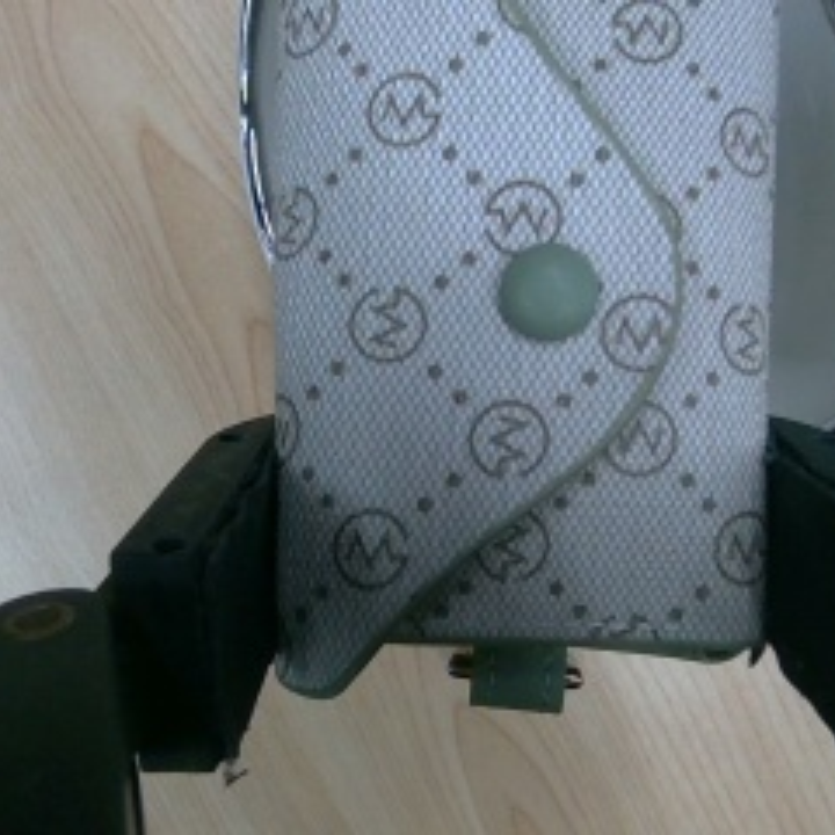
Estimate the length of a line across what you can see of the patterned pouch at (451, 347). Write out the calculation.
Actual span ≈ 5.1 cm
Edges: (280, 347), (767, 347)
Span in the image = 767 - 280 = 487 px
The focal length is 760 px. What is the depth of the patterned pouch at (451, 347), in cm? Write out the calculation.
Depth = focal length · actual span / span in the image = 760 · 5.1 / 487 = 8.0 cm
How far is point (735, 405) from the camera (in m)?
0.078
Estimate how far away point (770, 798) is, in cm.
23.8
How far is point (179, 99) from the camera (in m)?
0.195
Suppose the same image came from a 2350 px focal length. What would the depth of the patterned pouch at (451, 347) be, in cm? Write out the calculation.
Depth = focal length · actual span / span in the image = 2350 · 5.1 / 487 = 24.6 cm
